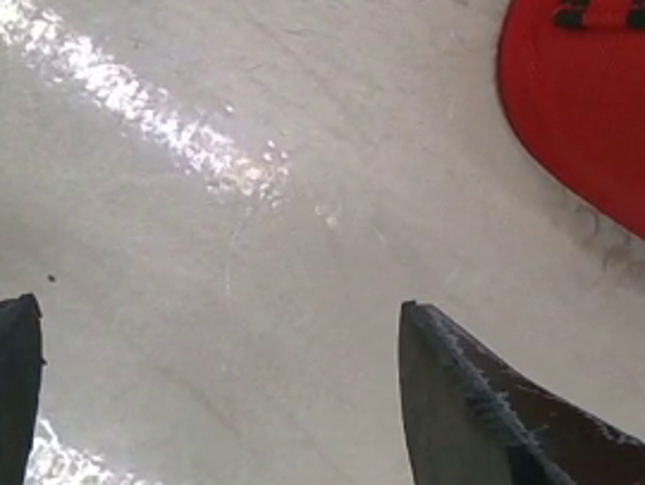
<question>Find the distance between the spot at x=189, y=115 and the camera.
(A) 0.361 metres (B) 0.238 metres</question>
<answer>(B) 0.238 metres</answer>
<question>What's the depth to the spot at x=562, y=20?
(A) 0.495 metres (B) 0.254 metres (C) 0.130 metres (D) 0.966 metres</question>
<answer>(B) 0.254 metres</answer>
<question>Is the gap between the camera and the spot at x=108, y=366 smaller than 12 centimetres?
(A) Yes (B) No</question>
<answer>(B) No</answer>
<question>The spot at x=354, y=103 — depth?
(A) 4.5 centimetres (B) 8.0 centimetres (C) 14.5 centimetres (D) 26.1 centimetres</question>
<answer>(D) 26.1 centimetres</answer>
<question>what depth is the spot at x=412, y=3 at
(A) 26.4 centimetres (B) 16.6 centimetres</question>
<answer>(A) 26.4 centimetres</answer>
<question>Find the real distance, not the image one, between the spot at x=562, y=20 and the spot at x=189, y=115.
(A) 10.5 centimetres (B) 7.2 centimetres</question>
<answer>(A) 10.5 centimetres</answer>
